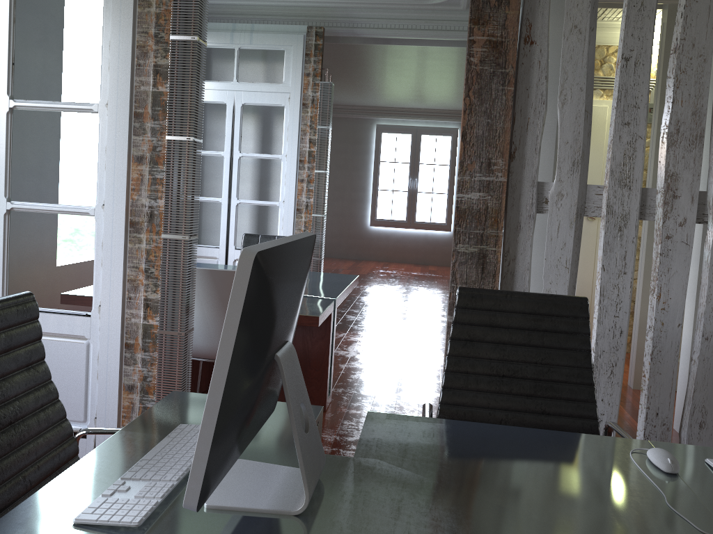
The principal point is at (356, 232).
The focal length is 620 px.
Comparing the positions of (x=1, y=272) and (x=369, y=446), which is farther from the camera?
(x=1, y=272)

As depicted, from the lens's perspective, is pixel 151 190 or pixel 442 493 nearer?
pixel 442 493

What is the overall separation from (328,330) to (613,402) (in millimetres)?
1752

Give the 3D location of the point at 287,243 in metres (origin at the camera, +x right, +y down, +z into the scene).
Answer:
(-0.12, 0.02, 1.10)

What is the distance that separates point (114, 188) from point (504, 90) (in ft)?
5.27

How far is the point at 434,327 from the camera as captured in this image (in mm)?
6278

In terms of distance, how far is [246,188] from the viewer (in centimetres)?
606

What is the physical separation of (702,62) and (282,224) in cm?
401

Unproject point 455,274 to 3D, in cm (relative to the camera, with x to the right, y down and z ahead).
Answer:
(37, 16, 230)

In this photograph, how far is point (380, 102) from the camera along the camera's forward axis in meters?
11.3

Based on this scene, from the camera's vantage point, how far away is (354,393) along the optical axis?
159 inches

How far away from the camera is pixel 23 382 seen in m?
1.42

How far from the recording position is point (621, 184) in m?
2.25

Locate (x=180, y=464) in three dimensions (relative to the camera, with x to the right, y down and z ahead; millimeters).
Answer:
(-350, 463, 1227)

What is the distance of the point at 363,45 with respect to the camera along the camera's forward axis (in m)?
7.05

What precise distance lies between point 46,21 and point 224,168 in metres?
3.14

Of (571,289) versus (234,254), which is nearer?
(571,289)

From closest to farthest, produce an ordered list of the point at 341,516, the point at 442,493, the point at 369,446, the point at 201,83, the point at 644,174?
the point at 341,516, the point at 442,493, the point at 369,446, the point at 201,83, the point at 644,174

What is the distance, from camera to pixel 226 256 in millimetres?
5753

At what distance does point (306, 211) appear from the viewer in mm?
5626

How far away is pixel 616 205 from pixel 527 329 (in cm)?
64

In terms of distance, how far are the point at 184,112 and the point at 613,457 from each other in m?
1.97

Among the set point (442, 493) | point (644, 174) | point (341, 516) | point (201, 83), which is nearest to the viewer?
point (341, 516)
